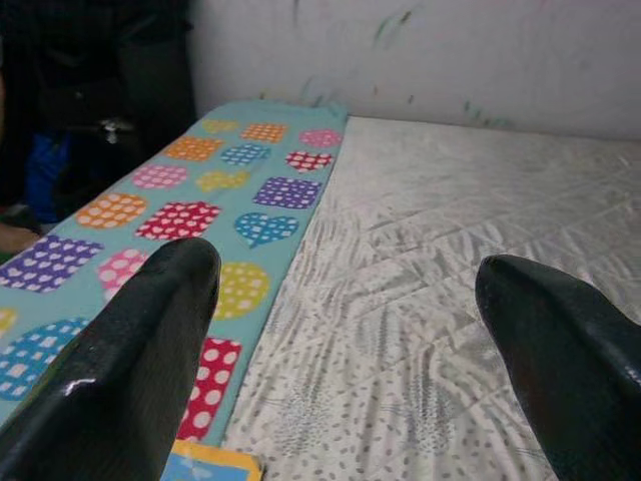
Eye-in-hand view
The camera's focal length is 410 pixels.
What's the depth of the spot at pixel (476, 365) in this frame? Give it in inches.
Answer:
The depth is 21.1 in.
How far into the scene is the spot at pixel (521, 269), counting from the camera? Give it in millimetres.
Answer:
Somewhere near 87 mm.
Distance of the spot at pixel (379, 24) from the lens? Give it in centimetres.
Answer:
The depth is 124.1 cm.
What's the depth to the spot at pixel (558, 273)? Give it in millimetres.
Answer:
Close to 83 mm.
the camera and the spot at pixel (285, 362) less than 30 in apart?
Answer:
yes
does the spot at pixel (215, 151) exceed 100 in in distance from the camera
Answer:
no
